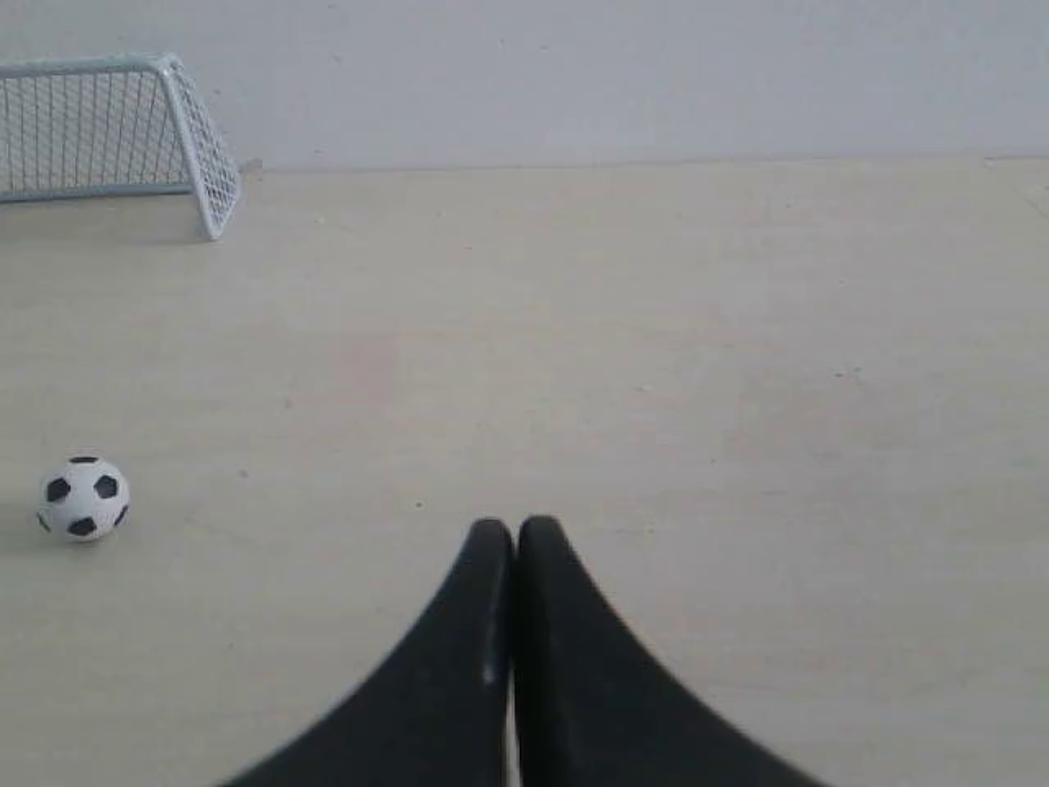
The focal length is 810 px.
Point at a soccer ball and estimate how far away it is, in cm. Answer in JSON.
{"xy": [82, 497], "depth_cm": 33.0}
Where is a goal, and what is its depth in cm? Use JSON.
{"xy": [117, 141], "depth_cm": 62.3}
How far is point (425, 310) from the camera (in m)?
0.492
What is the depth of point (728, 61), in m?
0.606
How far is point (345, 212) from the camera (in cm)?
60.5
